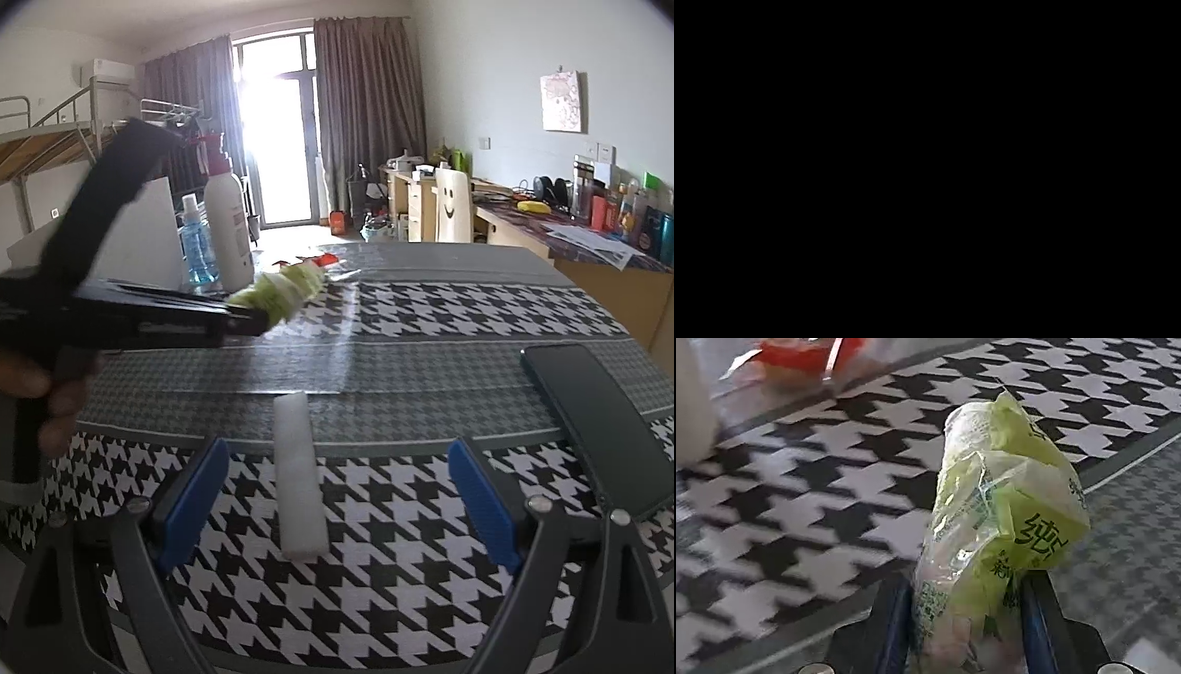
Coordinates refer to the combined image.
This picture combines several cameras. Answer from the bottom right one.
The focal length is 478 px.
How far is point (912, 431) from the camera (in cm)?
24.0
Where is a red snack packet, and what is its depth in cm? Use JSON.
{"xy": [814, 346], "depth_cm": 25.1}
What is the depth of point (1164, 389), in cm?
27.5
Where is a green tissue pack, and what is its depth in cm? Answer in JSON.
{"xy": [998, 512], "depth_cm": 11.2}
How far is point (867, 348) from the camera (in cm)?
26.6
